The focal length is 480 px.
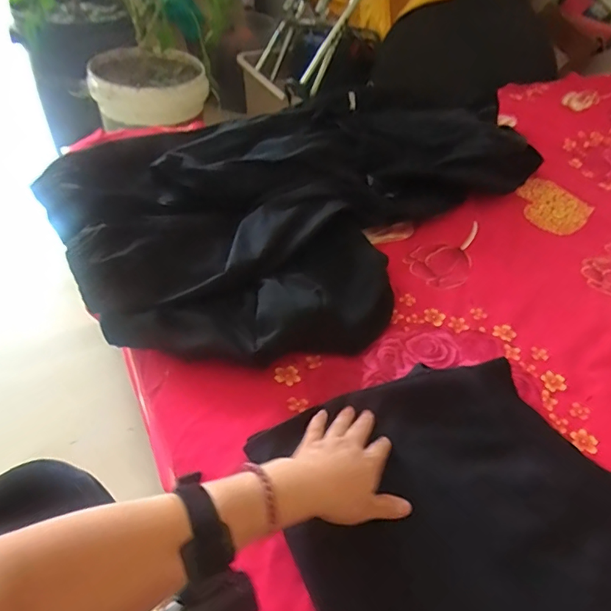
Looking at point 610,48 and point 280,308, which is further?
point 610,48

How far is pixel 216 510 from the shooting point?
0.346m

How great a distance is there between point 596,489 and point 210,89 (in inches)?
50.66

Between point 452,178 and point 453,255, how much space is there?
203 millimetres

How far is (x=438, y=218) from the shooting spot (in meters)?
0.863

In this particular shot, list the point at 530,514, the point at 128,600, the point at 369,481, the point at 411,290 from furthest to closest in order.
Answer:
1. the point at 411,290
2. the point at 530,514
3. the point at 369,481
4. the point at 128,600

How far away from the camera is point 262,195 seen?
0.772 m

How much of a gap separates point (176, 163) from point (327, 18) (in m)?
0.989

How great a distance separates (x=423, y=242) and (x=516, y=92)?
779 mm

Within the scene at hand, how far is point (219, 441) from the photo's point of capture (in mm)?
516

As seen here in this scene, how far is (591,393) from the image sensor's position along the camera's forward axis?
0.622 meters

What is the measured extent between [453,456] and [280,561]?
0.701 ft

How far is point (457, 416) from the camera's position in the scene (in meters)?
0.548

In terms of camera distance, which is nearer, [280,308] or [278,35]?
[280,308]

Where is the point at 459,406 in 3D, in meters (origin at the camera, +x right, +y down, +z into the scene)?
(0.176, 0.115, 0.555)

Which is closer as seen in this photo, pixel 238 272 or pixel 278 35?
pixel 238 272

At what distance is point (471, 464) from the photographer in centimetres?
51.7

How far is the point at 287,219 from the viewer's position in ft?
2.429

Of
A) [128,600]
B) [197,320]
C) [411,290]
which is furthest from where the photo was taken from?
[411,290]

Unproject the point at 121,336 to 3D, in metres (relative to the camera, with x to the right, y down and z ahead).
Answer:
(-0.228, 0.039, 0.599)

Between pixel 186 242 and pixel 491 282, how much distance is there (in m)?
0.472

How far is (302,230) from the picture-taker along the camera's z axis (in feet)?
2.379

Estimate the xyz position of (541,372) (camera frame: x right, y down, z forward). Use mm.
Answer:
(312, 88, 639)
